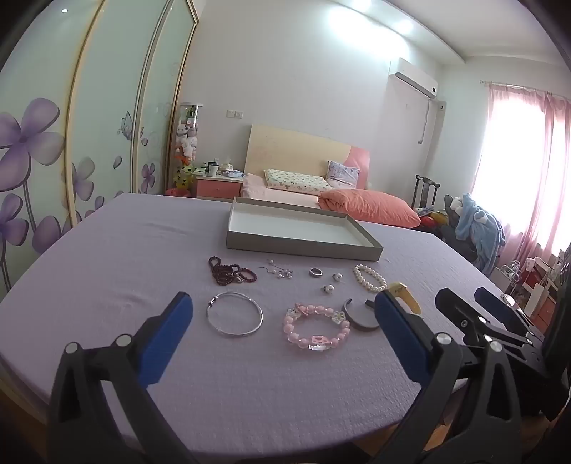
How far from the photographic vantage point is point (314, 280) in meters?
0.35

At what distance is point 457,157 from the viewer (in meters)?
2.15

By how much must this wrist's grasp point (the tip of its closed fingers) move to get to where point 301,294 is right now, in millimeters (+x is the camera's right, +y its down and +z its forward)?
(25, 56, 181)

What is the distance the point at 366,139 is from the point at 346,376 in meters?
2.81

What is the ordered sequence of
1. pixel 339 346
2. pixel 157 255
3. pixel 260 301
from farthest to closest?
pixel 157 255, pixel 260 301, pixel 339 346

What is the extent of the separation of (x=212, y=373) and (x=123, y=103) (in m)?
1.56

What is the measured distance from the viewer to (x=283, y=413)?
14.8 centimetres

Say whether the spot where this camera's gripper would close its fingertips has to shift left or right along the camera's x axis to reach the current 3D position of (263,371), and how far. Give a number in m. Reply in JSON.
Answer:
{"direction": "left", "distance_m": 0.021}

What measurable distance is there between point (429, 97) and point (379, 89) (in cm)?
98.9

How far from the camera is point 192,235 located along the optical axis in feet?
1.31

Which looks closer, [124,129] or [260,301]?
[260,301]

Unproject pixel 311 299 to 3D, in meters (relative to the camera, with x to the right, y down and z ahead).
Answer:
(0.039, 0.096, 0.308)

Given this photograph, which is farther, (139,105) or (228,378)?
(139,105)

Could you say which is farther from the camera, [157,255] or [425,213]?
[425,213]

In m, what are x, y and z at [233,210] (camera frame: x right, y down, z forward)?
(-0.130, -0.057, 0.546)

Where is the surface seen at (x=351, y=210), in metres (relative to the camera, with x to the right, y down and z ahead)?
(0.432, -0.150, 1.378)

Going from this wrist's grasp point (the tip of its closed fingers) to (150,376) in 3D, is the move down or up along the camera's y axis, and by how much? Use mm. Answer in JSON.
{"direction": "down", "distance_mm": 17}

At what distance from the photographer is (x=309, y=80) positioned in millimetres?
2034

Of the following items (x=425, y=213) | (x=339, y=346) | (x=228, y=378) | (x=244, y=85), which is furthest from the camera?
(x=425, y=213)

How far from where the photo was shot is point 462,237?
157.0cm

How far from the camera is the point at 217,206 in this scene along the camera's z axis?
0.56 m

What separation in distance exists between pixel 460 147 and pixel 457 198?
3.335 ft

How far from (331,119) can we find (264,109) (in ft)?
2.58

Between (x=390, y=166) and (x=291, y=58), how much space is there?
190.8 centimetres

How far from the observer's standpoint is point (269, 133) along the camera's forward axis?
2.18 meters

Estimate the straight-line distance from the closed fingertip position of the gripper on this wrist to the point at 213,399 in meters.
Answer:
0.13

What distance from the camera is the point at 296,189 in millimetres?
2031
